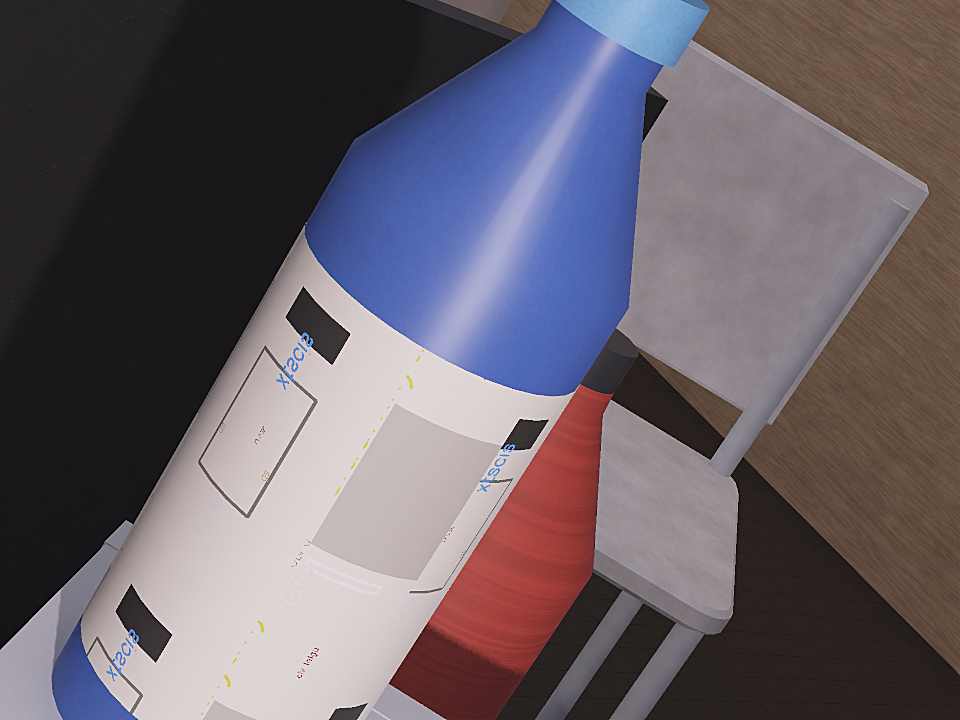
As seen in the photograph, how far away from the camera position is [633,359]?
27.67 inches

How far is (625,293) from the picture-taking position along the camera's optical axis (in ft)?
1.354

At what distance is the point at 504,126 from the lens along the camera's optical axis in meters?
0.393

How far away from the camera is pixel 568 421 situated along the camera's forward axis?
2.299 ft

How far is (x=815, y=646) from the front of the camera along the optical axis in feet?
10.872

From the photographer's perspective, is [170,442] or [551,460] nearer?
[551,460]

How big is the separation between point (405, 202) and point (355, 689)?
10.9cm

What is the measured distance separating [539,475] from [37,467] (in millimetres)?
272

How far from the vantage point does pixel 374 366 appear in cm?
39.6

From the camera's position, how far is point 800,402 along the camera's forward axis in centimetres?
391.8

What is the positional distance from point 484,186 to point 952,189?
3.490 metres

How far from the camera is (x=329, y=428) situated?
0.402 meters

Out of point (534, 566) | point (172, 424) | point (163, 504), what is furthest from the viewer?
point (172, 424)

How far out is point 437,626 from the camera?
70.0cm

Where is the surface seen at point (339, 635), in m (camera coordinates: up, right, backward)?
(-0.057, -0.029, -0.419)

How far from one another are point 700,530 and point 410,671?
1.388m

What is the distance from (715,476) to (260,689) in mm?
1852

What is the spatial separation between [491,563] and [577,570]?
0.038 meters

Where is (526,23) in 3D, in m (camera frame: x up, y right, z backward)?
(0.775, 0.107, -4.651)

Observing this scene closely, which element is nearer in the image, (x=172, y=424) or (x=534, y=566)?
(x=534, y=566)

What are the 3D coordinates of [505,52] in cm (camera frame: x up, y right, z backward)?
(6.1, 0.5, -40.3)

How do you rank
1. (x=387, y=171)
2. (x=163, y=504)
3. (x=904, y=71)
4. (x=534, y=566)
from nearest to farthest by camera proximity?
(x=387, y=171) → (x=163, y=504) → (x=534, y=566) → (x=904, y=71)
